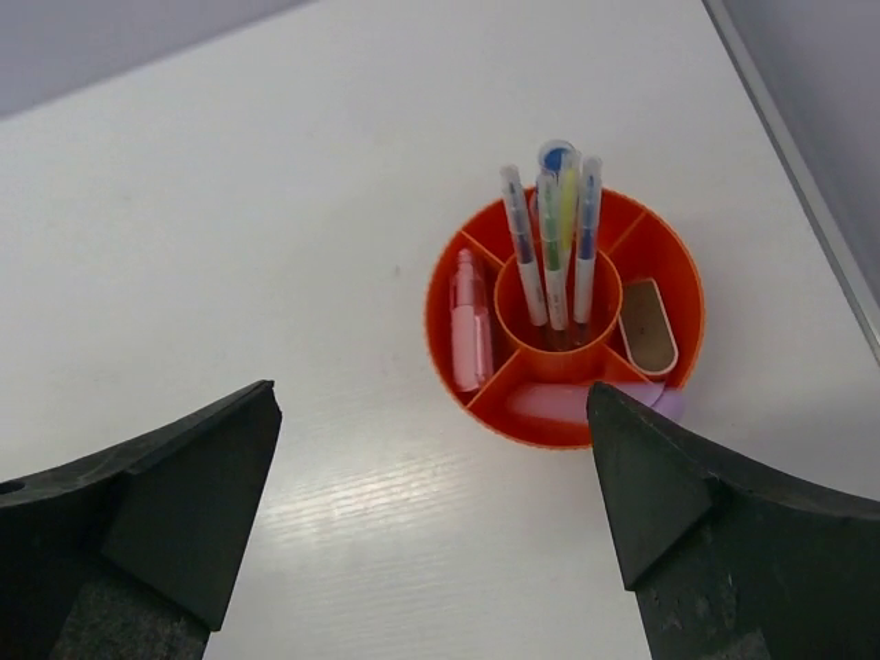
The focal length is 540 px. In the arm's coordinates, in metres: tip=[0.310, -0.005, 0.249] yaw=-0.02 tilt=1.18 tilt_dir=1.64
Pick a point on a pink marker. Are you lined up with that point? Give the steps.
Pink marker: pixel (472, 333)
Spot straight below the gripper: (522, 452)
Offset right in the image ≈ -0.016 m
Offset up in the image ≈ 0.060 m
Image right, in the arm's axes = (cos(yaw), sin(yaw)) = (cos(-0.02), sin(-0.02)) = (1.000, -0.020)
Image up, in the arm's axes = (-sin(yaw), cos(yaw)) = (0.020, 1.000)
Move = offset right × image right + offset up × image up = -0.016 × (1.000, -0.020) + 0.060 × (0.020, 1.000) = (-0.015, 0.060) m
New position = tip + move = (0.310, -0.005) + (-0.015, 0.060) = (0.295, 0.055) m
Distance to move = √((-0.015)² + 0.060²) = 0.062 m
Lined up (within 0.02 m)? 0.062 ≥ 0.02, so no
